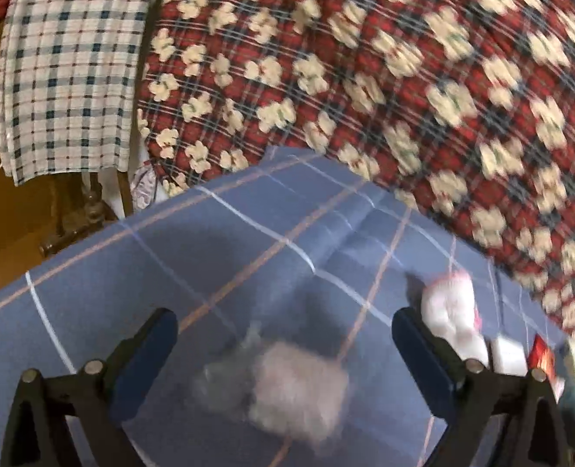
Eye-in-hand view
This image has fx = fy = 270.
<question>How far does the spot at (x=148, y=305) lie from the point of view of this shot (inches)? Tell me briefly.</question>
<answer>About 5.6 inches from the camera.</answer>
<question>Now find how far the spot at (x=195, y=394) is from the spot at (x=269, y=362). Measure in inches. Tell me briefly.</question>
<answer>Somewhere around 1.7 inches.</answer>
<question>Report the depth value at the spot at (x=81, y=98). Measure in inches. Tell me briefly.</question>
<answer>It's about 16.7 inches away.</answer>
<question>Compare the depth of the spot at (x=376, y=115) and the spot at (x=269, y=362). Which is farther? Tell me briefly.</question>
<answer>It's the spot at (x=376, y=115).</answer>
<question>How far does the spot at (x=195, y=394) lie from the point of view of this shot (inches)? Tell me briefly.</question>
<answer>It's 4.4 inches away.</answer>
